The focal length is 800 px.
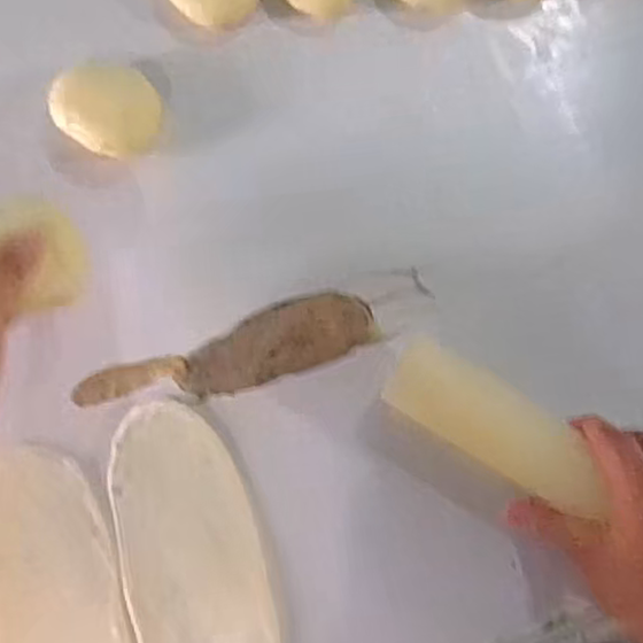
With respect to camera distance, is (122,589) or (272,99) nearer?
(122,589)

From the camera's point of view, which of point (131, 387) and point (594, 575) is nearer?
point (594, 575)

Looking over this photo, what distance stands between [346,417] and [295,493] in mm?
59

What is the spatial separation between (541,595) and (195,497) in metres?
0.223

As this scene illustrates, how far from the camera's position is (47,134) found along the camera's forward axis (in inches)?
21.20

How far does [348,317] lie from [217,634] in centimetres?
21.9

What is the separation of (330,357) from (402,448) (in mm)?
76

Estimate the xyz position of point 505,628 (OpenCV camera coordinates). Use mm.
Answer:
(112, 188, 487)

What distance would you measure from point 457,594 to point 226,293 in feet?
0.823

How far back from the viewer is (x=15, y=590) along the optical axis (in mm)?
492

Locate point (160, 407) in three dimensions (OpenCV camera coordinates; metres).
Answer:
(-0.105, 0.056, 0.521)

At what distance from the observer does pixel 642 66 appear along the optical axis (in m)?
0.604

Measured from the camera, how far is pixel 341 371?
0.532 meters

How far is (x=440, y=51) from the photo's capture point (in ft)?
1.933

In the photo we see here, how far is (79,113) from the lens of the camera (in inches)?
20.75

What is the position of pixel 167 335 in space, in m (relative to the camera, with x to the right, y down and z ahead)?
(-0.104, 0.010, 0.541)

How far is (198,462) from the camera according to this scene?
519mm

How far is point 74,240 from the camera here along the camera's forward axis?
472 millimetres

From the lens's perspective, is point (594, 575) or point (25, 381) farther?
point (25, 381)

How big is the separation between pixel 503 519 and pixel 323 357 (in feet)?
0.508

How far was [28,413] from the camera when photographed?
51.8cm
